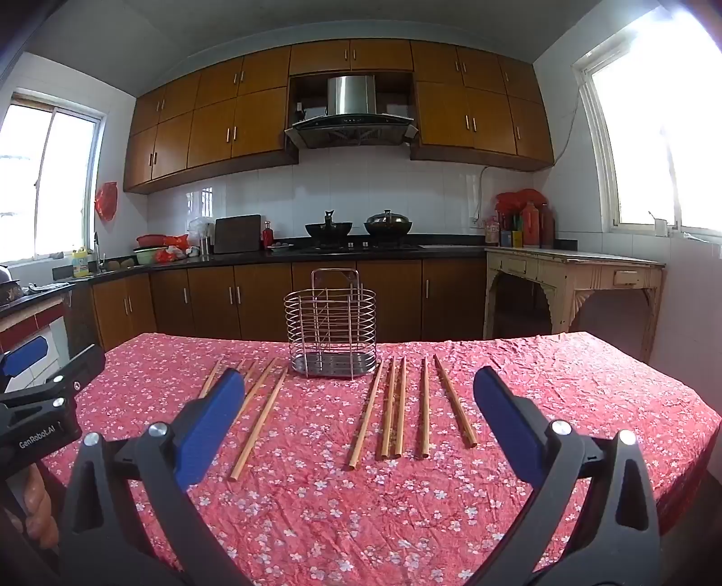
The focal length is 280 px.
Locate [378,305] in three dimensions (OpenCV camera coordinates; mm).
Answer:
(110, 67, 1603)

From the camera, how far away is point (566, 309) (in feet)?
2.545

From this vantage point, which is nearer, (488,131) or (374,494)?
(374,494)

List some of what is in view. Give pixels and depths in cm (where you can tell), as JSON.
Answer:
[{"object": "dish soap bottle", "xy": [80, 262]}, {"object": "floral-clothed counter", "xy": [587, 383], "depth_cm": 33.0}, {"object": "wire utensil holder", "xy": [330, 331]}, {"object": "gas hob", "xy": [361, 246], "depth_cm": 171.3}, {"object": "red flowered cloth", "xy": [361, 496], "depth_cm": 20.3}, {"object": "worn cream side table", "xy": [573, 271], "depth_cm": 74.5}]

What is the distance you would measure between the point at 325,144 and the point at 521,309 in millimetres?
1769

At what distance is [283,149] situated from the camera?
1.638 m

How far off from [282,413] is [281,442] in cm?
6.2

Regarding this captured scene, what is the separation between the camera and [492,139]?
61.76 inches

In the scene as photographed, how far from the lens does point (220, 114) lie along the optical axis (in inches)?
61.10

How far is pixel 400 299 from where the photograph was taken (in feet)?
5.234

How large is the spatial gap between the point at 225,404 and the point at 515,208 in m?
2.217

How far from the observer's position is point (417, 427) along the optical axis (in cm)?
30.3

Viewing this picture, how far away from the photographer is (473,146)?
1587mm

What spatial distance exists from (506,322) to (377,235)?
0.958m

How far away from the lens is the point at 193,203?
2.050 metres

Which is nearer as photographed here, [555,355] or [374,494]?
[374,494]

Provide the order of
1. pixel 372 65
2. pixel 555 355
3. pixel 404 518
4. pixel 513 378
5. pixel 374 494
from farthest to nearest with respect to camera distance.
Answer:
pixel 372 65 > pixel 555 355 > pixel 513 378 > pixel 374 494 > pixel 404 518

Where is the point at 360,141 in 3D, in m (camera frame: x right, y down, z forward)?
(0.004, -1.141, 1.849)
